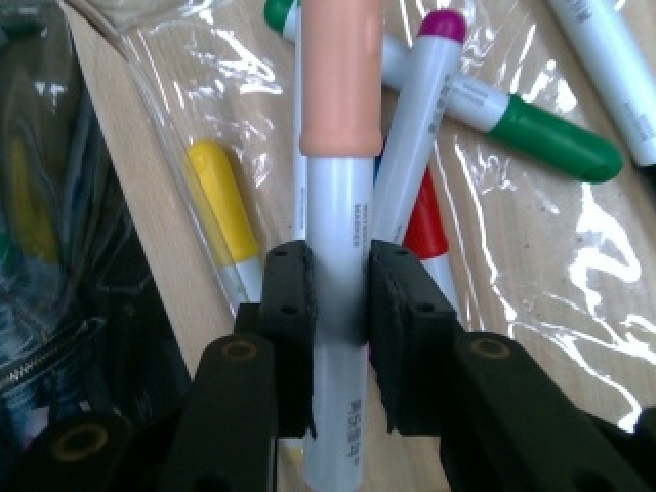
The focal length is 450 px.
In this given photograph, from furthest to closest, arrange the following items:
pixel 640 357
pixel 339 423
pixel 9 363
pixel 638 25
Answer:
1. pixel 9 363
2. pixel 640 357
3. pixel 638 25
4. pixel 339 423

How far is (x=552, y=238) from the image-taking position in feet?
0.583

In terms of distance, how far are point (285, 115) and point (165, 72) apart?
0.163 feet

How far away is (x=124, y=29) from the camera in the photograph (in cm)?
16.4

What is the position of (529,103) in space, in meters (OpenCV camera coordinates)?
(0.069, -0.049, 0.158)

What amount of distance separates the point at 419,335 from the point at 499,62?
0.423ft

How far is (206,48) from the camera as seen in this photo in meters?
0.165

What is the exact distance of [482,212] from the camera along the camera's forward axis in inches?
6.93

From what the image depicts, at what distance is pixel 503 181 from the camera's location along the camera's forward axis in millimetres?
174

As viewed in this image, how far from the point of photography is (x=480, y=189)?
17.4cm

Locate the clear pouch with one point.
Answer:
(583, 285)

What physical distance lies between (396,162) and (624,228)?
95 mm

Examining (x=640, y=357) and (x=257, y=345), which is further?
(x=640, y=357)

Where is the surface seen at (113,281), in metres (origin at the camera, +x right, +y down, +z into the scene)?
(-0.098, 0.016, 0.196)

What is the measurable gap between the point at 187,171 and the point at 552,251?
147 millimetres

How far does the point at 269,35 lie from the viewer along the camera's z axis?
0.539 ft

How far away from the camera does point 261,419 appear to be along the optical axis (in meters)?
0.057

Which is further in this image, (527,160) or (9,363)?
(9,363)
